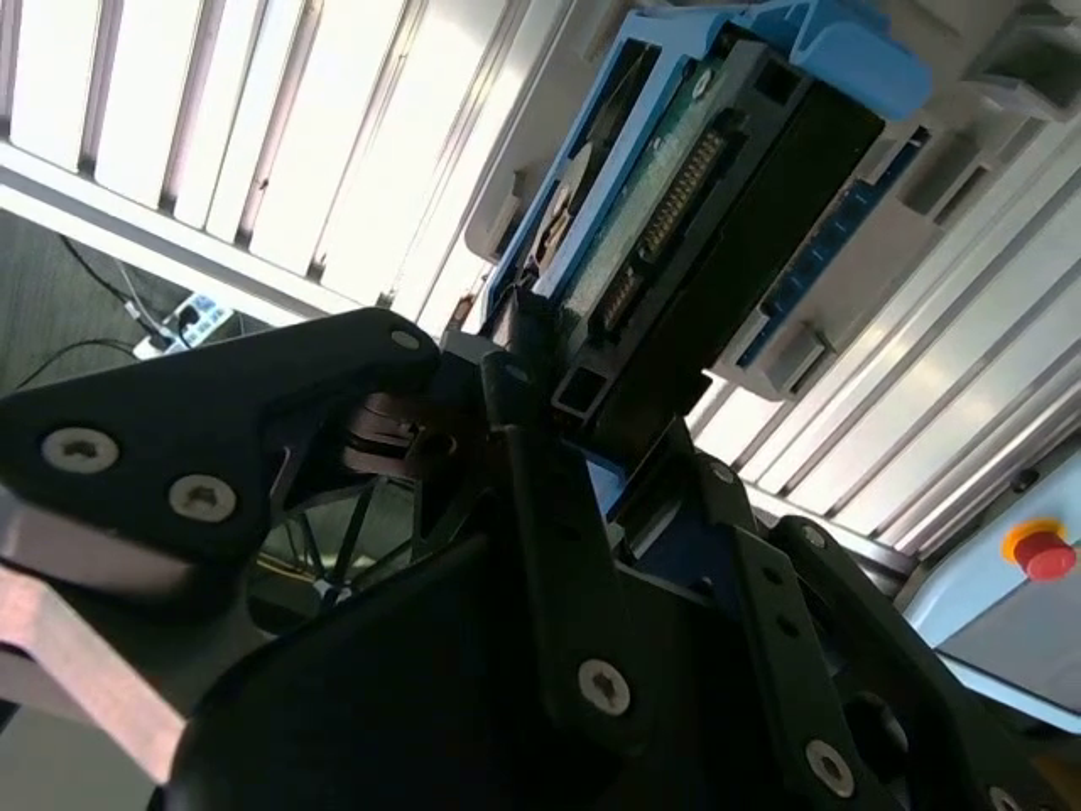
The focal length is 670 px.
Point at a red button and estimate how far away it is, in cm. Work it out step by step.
Pixel: (1044, 556)
Endpoints: (1045, 533), (1045, 580)
Apparent size = 580 - 533 = 47 px
Actual size ≈ 2.9 cm
Distance = focal length * actual size / apparent size = 670 * 2.9 / 47 = 41.3 cm
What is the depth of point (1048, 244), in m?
0.348
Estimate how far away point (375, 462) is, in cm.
10.6
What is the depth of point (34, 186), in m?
0.339
